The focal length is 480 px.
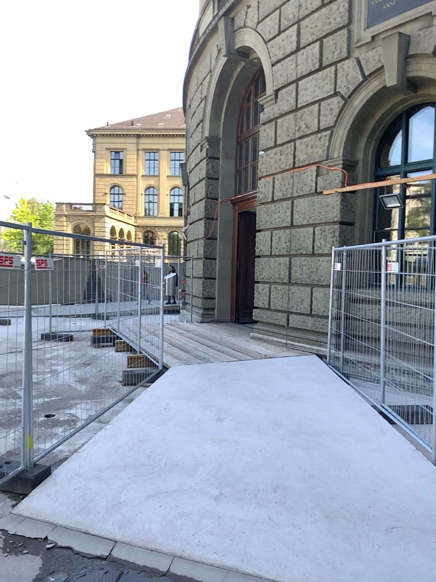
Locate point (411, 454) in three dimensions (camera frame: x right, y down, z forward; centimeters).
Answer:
(165, 145, 412)

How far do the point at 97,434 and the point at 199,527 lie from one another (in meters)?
1.71

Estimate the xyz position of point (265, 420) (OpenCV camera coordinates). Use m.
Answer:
(0.48, 1.34, 4.77)

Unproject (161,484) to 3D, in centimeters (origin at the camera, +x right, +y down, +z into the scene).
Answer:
(-41, 146, 354)

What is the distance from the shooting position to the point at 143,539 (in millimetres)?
2926

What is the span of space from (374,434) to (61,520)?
9.39ft

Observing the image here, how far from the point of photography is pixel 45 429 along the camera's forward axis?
464 centimetres

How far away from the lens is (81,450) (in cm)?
409

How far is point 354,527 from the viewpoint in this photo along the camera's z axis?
3.03 m

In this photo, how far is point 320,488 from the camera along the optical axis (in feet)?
11.5

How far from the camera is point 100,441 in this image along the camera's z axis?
4211 millimetres

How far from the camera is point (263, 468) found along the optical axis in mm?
3801

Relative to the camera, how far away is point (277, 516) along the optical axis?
3150mm

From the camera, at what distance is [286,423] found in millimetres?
4723
